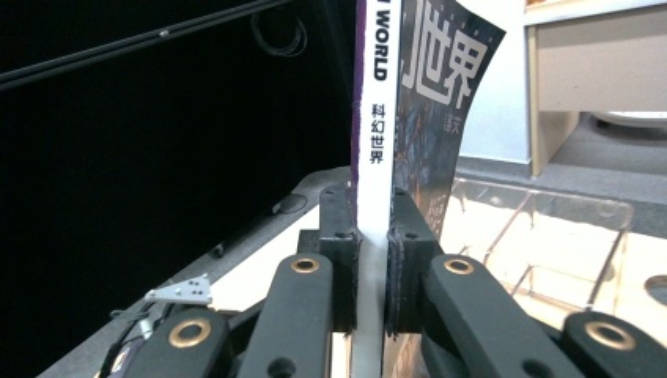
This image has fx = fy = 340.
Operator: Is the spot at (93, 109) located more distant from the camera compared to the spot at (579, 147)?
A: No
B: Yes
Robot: A
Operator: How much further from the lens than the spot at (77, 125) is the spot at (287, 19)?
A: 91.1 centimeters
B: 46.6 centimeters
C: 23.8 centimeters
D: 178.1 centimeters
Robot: B
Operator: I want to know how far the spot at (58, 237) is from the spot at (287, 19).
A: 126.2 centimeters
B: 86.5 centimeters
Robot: A
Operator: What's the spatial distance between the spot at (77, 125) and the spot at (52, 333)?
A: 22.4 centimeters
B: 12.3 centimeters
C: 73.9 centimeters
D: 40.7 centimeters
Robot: C
